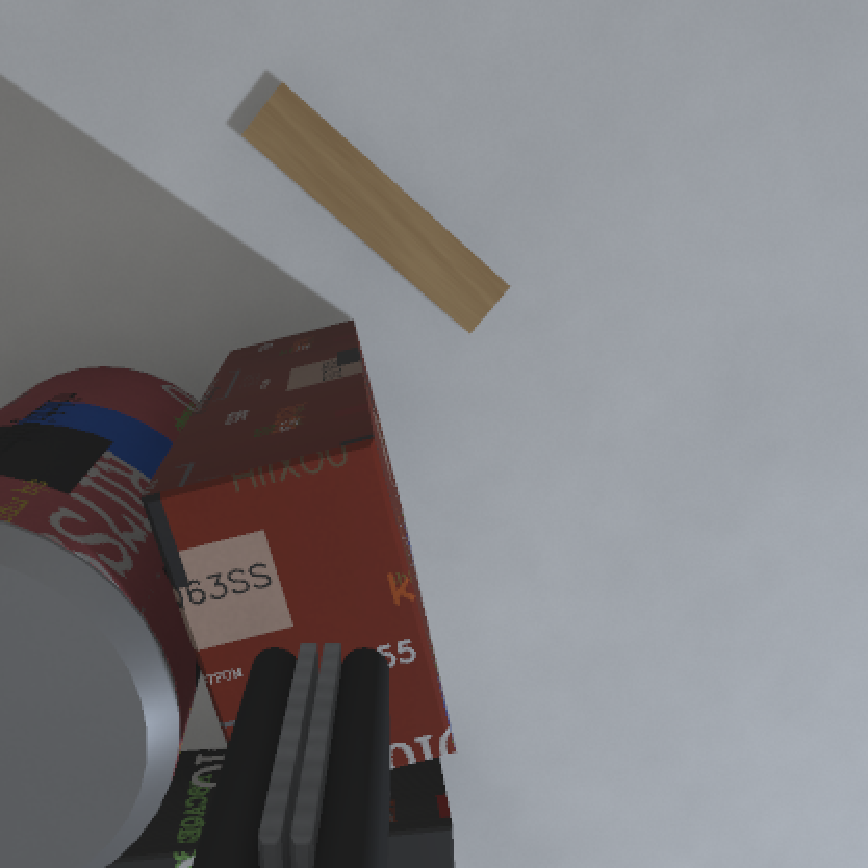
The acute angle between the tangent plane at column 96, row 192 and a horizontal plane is 0°.
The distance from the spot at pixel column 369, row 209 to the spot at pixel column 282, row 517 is 5 inches.
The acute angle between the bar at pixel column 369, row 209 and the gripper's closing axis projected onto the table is 40°.
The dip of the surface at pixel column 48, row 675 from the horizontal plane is 0°.
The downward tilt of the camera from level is 75°.
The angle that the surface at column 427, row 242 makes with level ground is 0°.
